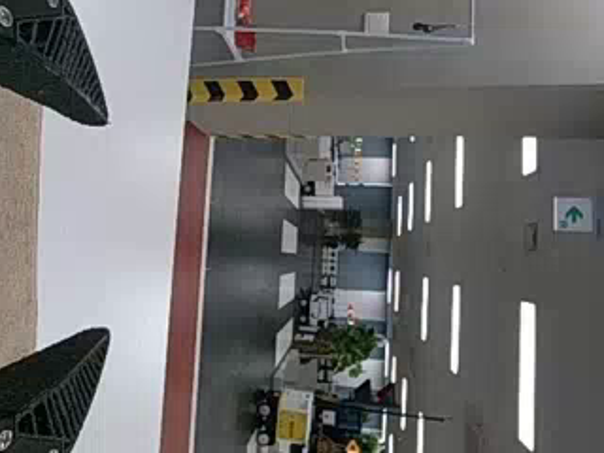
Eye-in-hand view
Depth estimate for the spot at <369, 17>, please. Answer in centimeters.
214.4
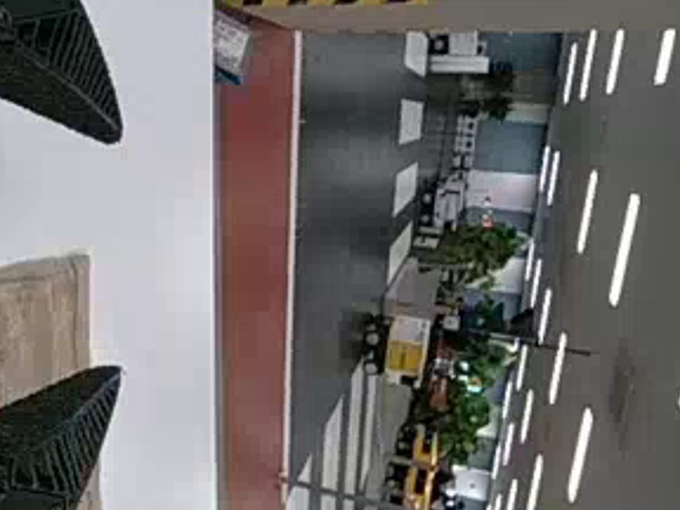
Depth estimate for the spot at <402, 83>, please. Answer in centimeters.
623.8
